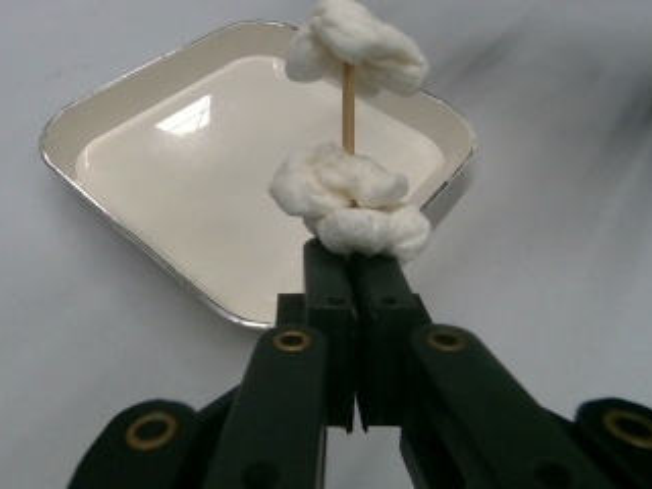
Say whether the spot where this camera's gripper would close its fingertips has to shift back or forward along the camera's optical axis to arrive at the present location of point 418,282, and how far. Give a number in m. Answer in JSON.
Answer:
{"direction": "forward", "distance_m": 0.061}

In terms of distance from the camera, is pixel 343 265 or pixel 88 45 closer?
pixel 343 265

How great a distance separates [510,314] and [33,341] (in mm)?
170

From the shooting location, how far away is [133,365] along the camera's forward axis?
0.141 metres

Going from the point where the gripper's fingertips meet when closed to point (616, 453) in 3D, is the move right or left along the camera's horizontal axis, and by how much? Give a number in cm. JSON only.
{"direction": "right", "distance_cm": 3.1}

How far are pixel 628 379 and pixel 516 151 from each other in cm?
11.6

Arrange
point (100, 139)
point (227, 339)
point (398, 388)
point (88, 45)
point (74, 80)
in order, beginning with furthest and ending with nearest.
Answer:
point (88, 45), point (74, 80), point (100, 139), point (227, 339), point (398, 388)

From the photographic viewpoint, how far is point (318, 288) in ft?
0.273

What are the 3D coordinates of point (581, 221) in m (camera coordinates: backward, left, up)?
(-0.203, -0.113, 0.010)

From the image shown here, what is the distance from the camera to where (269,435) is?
51 mm

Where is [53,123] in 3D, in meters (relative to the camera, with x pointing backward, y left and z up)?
(-0.177, 0.115, 0.051)

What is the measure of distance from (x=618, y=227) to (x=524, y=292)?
0.064 m

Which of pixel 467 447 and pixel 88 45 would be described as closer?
pixel 467 447

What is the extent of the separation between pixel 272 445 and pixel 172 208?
0.482 ft

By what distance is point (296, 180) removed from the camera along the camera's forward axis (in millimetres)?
94

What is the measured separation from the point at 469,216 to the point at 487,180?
0.089 ft

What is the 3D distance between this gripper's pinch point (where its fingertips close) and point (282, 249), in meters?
0.064

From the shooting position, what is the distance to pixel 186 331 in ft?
0.493

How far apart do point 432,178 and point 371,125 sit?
43mm

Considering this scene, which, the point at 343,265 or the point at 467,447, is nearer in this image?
the point at 467,447

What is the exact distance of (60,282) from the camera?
6.12 inches

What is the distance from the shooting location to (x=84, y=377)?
137 millimetres

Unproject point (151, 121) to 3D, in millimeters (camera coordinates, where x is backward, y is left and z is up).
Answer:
(-209, 85, 60)

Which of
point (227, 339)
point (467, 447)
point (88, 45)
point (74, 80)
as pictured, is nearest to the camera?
point (467, 447)

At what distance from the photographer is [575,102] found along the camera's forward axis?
0.260 meters

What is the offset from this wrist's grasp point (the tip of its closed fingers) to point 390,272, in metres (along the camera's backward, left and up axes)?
(0.025, -0.010, 0.001)

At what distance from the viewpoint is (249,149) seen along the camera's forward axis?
0.205 m
